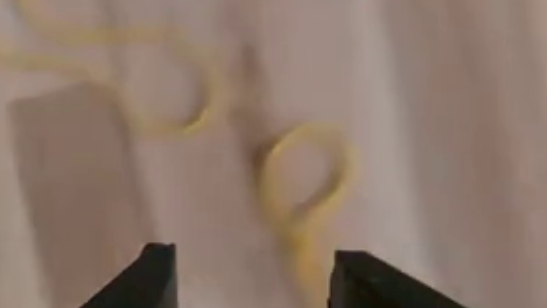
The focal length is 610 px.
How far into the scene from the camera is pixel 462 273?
217mm

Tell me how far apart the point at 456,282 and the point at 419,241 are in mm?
19

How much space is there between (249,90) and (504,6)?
9.3 centimetres

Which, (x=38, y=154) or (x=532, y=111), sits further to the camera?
(x=532, y=111)

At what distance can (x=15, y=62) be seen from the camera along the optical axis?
199 millimetres

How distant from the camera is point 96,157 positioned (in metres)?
0.202

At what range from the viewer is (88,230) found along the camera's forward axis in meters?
0.201

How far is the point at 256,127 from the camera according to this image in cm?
20.9

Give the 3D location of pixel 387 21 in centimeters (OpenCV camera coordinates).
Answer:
(3.8, -4.5, 21.4)

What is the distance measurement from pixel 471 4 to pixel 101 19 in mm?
127

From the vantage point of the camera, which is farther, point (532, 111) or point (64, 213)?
point (532, 111)

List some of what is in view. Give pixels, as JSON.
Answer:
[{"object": "tan band", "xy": [305, 189]}]

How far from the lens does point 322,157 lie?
0.211 meters

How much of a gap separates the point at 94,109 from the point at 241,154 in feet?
0.172

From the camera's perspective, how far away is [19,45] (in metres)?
0.199

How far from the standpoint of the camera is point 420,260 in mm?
215

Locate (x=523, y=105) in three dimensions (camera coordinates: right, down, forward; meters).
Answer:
(0.085, -0.017, 0.220)
